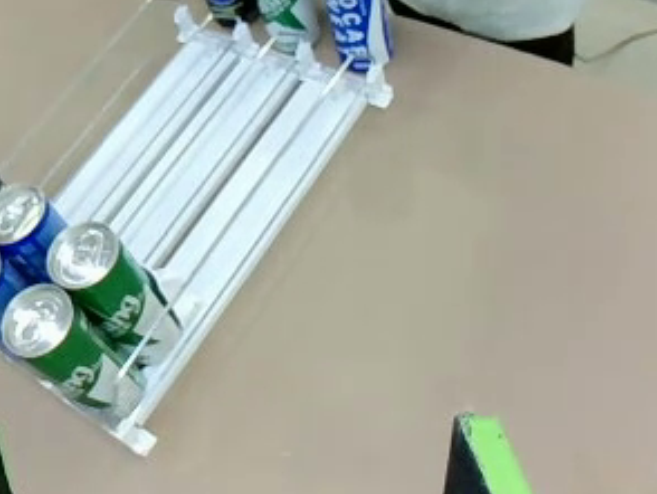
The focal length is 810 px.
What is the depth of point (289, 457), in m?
0.56
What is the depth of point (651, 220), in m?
0.58
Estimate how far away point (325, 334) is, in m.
0.60
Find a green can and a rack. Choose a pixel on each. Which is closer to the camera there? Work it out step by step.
Green can: pixel (90, 262), depth ≈ 52.0 cm
Rack: pixel (193, 171), depth ≈ 71.9 cm
Compare the depths: 52.0 < 71.9
Closer: green can
